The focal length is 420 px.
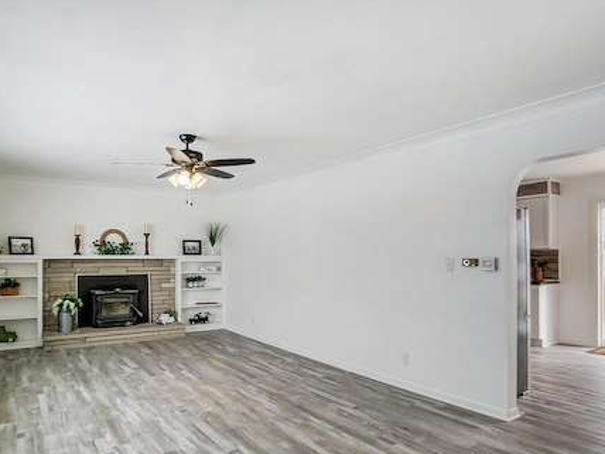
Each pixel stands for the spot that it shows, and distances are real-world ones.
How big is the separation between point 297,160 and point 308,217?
917 mm

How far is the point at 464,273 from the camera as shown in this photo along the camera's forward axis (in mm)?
4123

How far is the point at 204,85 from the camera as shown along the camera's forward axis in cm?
300

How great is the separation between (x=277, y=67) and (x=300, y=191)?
3.36m

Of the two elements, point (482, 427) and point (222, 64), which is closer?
point (222, 64)

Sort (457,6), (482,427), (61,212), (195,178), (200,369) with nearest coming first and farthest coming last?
1. (457,6)
2. (482,427)
3. (195,178)
4. (200,369)
5. (61,212)

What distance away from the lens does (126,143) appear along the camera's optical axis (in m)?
4.43

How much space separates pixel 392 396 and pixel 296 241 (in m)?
2.62

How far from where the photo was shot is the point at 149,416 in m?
3.50

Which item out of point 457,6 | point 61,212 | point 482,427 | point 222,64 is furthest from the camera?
point 61,212

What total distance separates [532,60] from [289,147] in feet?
8.21

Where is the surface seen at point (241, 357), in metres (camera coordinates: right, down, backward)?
(-0.88, 1.83, -5.69)

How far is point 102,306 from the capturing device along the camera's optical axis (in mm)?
6625

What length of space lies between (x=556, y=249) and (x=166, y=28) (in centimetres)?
709

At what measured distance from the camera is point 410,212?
15.1 feet

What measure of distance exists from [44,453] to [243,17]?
10.4ft

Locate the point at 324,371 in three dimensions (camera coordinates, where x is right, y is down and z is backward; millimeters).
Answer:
(255, 1786, -5092)

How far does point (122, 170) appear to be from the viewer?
579cm

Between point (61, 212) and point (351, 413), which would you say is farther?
point (61, 212)

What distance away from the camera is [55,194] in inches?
257

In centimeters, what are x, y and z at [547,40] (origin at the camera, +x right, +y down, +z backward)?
(135, -103, -253)

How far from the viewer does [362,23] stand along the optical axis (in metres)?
2.29

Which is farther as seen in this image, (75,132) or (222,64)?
(75,132)
